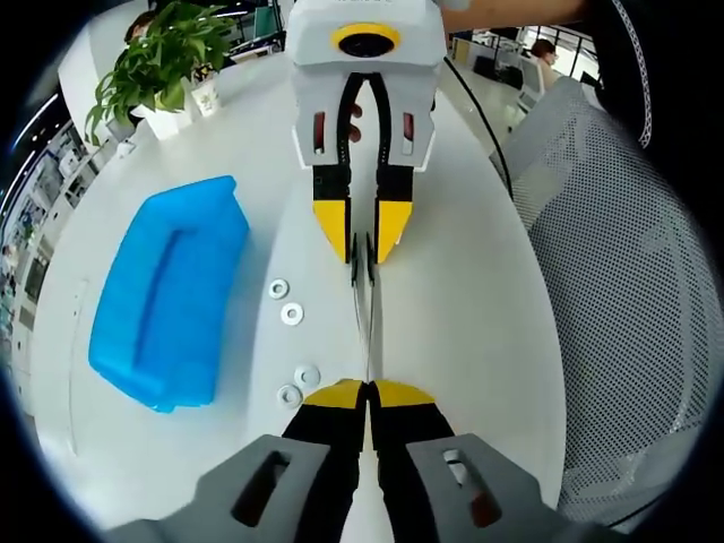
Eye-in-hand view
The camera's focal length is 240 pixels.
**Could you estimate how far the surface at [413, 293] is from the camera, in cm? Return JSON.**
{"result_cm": 16.0}

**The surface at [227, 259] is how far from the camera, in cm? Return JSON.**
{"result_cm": 15.6}

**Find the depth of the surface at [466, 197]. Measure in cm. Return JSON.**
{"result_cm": 20.7}

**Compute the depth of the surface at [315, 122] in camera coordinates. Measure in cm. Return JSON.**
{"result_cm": 11.8}

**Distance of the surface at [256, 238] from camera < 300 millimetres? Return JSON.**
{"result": true}

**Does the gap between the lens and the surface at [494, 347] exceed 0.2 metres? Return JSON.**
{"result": false}

